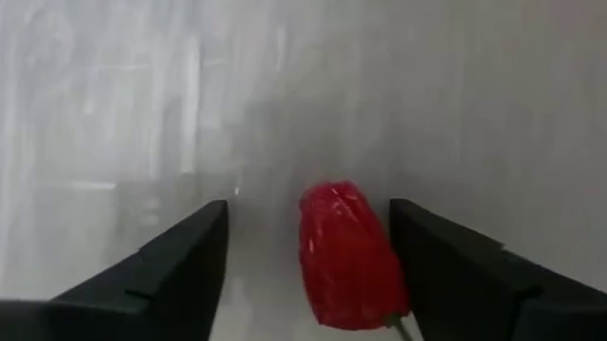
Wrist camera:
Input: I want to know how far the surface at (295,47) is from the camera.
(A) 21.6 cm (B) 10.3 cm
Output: (B) 10.3 cm
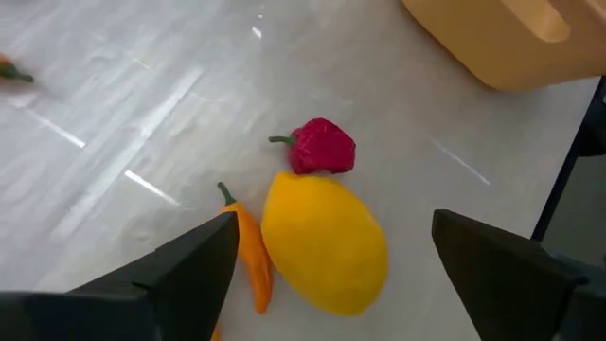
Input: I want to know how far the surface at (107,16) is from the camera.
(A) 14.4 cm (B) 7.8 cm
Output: (A) 14.4 cm
